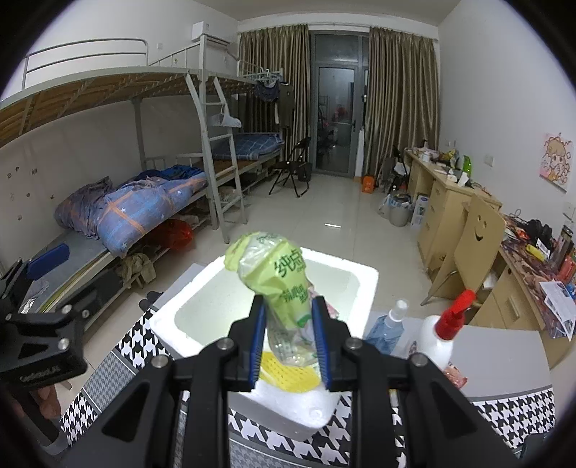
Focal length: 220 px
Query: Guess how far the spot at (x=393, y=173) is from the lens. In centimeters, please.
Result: roughly 262.8 cm
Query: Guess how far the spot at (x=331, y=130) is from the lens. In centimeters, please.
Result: roughly 327.3 cm
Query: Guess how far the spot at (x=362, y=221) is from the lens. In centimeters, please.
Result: roughly 227.4 cm
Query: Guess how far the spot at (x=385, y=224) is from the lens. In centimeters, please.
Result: roughly 224.6 cm
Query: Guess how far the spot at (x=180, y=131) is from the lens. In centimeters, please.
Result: roughly 232.9 cm
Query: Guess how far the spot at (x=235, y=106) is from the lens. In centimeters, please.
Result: roughly 323.7 cm
